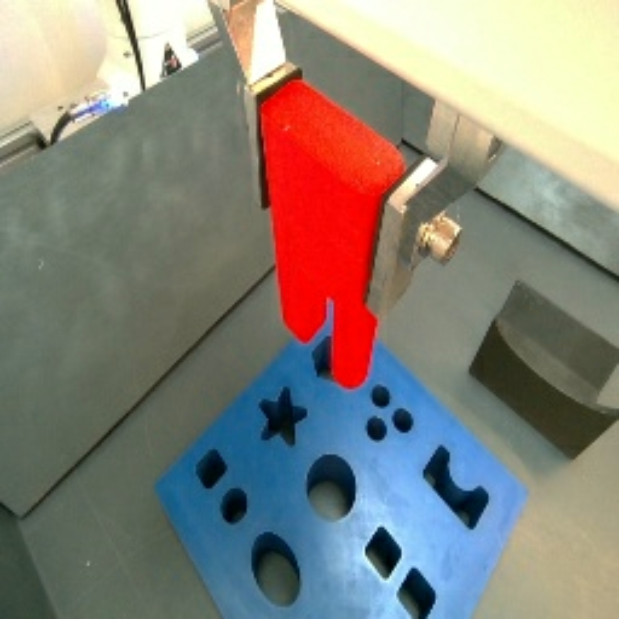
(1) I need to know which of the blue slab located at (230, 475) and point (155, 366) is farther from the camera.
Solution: point (155, 366)
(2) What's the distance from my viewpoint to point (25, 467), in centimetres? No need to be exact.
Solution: 35
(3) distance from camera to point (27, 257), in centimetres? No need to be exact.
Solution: 35
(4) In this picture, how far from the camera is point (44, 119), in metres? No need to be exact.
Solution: 0.69
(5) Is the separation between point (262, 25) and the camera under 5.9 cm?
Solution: no
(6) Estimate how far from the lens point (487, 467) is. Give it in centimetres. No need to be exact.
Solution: 33
